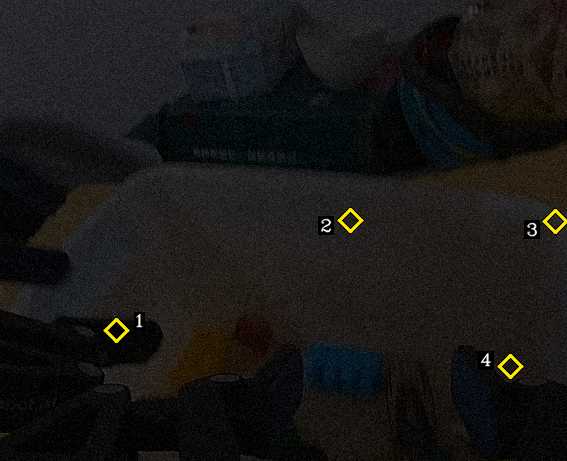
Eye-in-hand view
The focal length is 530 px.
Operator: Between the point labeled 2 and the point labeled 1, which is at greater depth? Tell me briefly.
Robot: The point labeled 2 sits farther back.
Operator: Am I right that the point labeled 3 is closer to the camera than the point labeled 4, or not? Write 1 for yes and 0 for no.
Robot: 1
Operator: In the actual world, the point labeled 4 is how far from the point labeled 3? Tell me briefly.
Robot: 10.9 centimeters or so.
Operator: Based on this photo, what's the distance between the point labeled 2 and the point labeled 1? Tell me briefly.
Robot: 15.8 centimeters or so.
